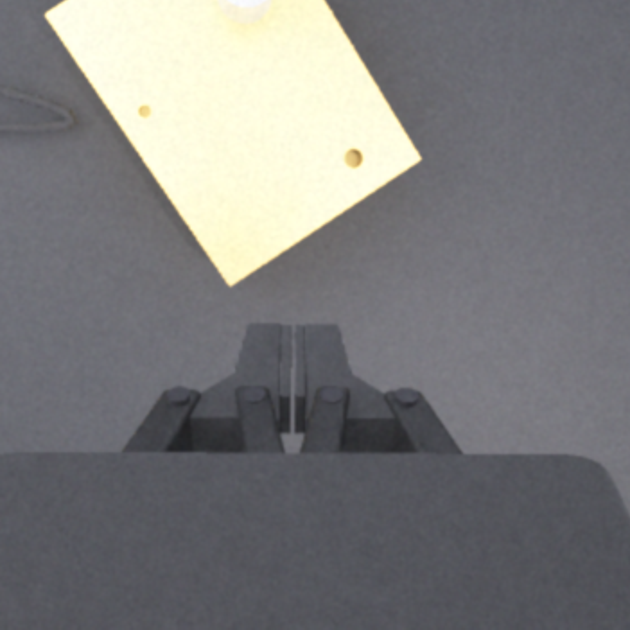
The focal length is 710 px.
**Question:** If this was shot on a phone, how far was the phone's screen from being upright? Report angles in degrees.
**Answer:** 78

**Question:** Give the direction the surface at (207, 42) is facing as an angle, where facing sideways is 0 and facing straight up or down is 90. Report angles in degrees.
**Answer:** 90

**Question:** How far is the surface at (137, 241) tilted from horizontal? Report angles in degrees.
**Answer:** 0

